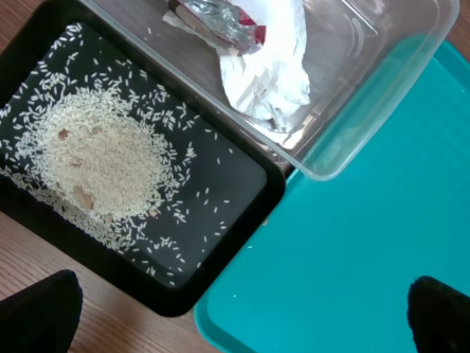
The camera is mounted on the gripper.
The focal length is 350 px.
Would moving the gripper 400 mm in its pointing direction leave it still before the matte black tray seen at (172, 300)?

No

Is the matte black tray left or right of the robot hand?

Left

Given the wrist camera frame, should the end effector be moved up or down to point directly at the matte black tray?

Down

